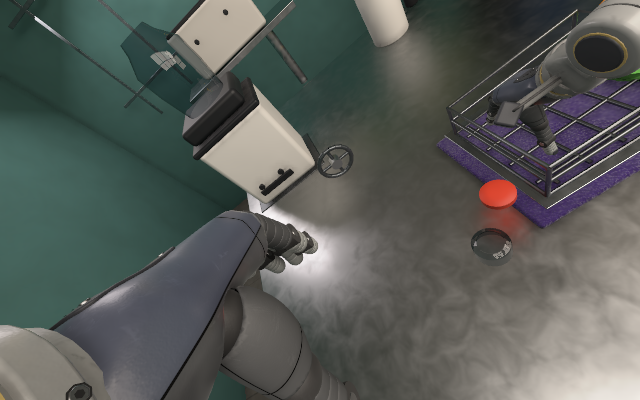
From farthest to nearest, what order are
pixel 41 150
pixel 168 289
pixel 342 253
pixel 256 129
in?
1. pixel 41 150
2. pixel 256 129
3. pixel 342 253
4. pixel 168 289

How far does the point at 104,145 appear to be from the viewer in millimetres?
2155

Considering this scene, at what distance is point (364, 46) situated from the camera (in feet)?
4.65

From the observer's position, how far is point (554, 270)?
0.52 metres

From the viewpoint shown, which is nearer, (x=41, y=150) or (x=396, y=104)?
(x=396, y=104)

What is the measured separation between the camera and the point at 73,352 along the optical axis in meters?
0.06

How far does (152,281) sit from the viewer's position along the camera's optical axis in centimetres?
7.7

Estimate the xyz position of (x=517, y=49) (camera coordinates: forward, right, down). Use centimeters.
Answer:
(84.1, 63.3, -48.2)

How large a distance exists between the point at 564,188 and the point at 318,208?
0.68 metres

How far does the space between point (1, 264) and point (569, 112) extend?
219.1 cm

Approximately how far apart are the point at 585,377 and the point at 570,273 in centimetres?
17.4

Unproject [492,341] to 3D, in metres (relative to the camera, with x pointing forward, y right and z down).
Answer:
(0.520, 0.342, 0.280)

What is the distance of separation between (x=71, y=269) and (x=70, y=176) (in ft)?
2.30

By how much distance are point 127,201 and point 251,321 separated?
2.38m

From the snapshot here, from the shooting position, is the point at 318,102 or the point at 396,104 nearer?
the point at 396,104

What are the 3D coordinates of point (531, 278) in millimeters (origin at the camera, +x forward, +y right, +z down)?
(535, 431, 160)

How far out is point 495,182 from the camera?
59.0 cm

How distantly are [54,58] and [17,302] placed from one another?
64.66 inches

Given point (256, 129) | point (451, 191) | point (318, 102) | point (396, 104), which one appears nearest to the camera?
point (451, 191)

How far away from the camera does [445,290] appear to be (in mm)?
611

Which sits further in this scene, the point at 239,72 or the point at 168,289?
the point at 239,72

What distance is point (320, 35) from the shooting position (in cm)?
221.4

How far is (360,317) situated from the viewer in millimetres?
691
